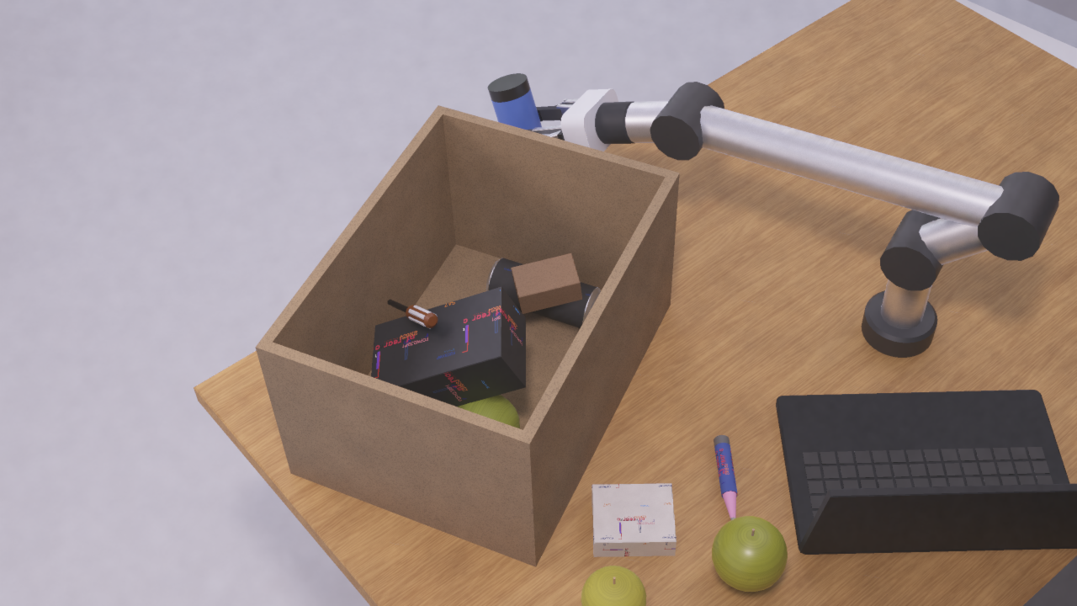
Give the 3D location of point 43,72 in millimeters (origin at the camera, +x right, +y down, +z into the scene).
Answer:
(-1110, -516, 3066)

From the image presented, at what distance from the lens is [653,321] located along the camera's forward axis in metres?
1.614

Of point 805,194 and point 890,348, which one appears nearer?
point 890,348

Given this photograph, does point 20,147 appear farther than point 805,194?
Yes

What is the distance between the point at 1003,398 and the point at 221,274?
5.188 feet

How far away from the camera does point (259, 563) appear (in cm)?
220.9

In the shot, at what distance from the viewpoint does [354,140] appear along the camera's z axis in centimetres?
288.6

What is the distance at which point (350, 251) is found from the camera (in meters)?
1.468

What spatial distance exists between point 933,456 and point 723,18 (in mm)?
1829

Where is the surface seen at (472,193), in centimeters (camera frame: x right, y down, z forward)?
(-8.0, -13.4, 166.5)

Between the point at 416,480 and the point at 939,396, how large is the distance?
0.605m

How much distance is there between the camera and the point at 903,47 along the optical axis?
1.998 m

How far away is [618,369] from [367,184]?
1387 millimetres

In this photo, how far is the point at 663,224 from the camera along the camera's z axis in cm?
151.3

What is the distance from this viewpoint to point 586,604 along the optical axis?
4.462ft

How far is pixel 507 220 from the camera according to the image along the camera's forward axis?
5.493ft

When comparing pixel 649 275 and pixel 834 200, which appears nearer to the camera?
pixel 649 275
